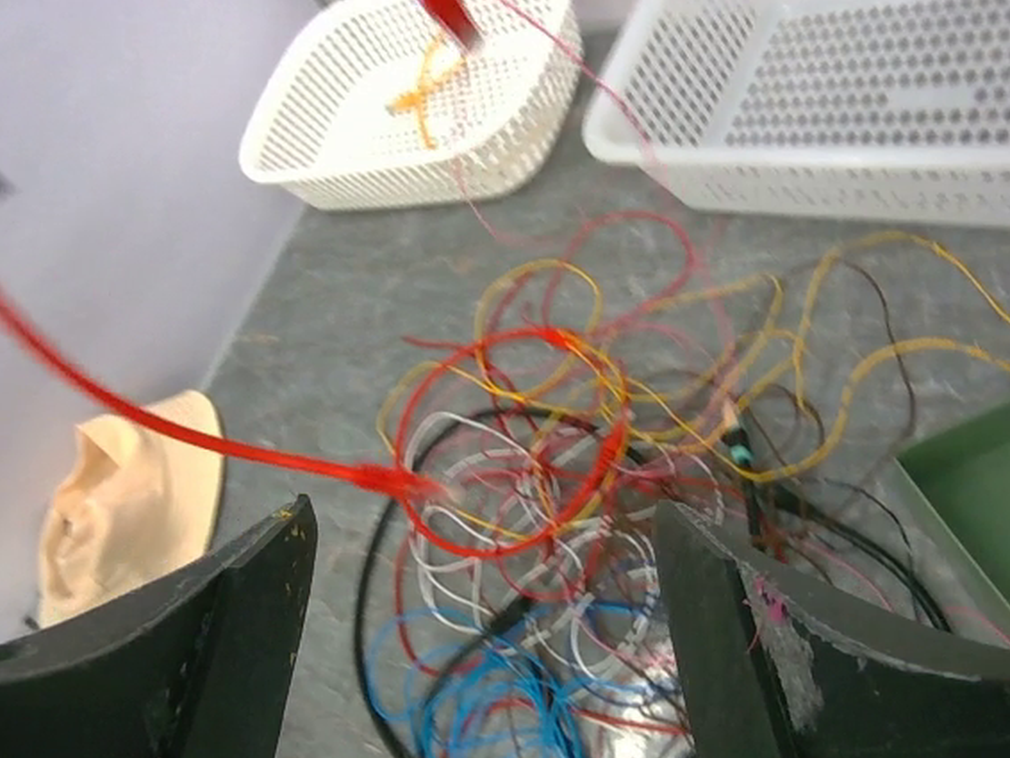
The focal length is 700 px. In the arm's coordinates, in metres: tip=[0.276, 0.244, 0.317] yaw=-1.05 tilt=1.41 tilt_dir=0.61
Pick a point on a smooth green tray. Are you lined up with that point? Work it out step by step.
Smooth green tray: pixel (985, 478)
Where the gripper would land if lowered straight down: (755, 695)
Gap right in the image ≈ 0.136 m
Gap up in the image ≈ 0.095 m
Image right, in the arm's axes = (cos(yaw), sin(yaw)) = (cos(-1.05), sin(-1.05)) = (0.498, -0.867)
Image up, in the arm's axes = (-sin(yaw), cos(yaw)) = (0.867, 0.498)
Move = gap right · image right + gap up · image up = 0.136 · (0.498, -0.867) + 0.095 · (0.867, 0.498) = (0.150, -0.071) m
Goal = tip + move = (0.276, 0.244) + (0.150, -0.071) = (0.426, 0.173) m
Length of the move = √(0.150² + (-0.071)²) = 0.166 m
Lined up (within 0.02 m)? 0.166 ≥ 0.02, so no
